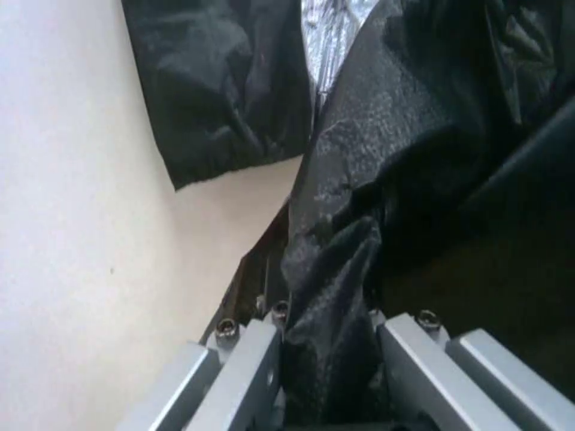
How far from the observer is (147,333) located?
0.442 m

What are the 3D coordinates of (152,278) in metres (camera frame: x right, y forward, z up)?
(-0.195, 0.418, -0.062)

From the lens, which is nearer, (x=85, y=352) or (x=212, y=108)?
(x=212, y=108)

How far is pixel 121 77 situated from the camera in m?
0.329

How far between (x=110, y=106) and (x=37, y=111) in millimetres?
69

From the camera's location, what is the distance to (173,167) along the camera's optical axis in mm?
313

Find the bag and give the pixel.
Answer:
[335, 335]

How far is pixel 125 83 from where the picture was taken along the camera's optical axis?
1.093ft

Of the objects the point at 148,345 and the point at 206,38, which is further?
the point at 148,345

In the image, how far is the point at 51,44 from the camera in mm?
294

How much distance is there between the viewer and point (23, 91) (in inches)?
11.71

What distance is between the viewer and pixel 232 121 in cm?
32.8

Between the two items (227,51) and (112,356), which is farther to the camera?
(112,356)

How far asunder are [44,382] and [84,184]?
0.233 meters

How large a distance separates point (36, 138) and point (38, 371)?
0.814 feet

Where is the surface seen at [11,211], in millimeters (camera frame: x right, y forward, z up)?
(-314, 326, 9)

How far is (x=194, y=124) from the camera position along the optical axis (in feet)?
1.023

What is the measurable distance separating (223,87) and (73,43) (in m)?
0.159
